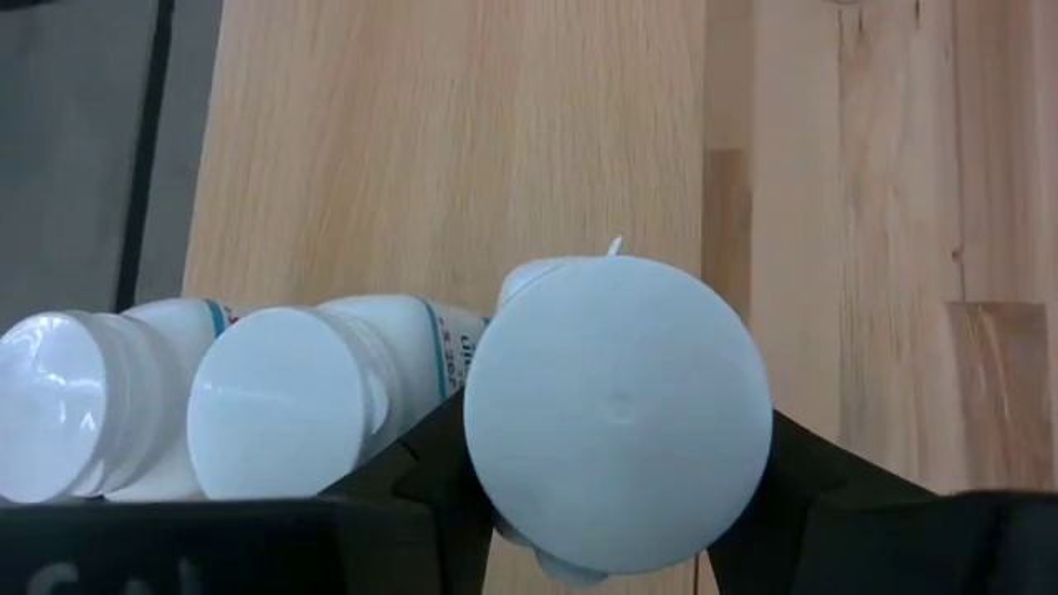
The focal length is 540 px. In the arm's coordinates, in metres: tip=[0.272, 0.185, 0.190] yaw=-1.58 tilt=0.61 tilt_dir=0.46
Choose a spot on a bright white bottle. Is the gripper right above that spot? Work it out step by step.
Bright white bottle: at (617, 412)
Spot straight below the gripper: (583, 396)
Gap right in the picture ≈ 0.013 m
Gap up in the picture ≈ -0.003 m
Picture right, in the arm's axes = (cos(yaw), sin(yaw)) = (cos(-1.58), sin(-1.58)) = (-0.009, -1.000)
Picture up, in the arm's axes = (-sin(yaw), cos(yaw)) = (1.000, -0.009)
Move = gap right × picture right + gap up × picture up = 0.013 × (-0.009, -1.000) + (-0.003) × (1.000, -0.009) = (-0.003, -0.013) m
Target = tip + move = (0.272, 0.185) + (-0.003, -0.013) = (0.269, 0.172) m
Length of the move = √((-0.003)² + (-0.013)²) = 0.013 m
Lined up (within 0.02 m)? 0.013 < 0.02, so yes
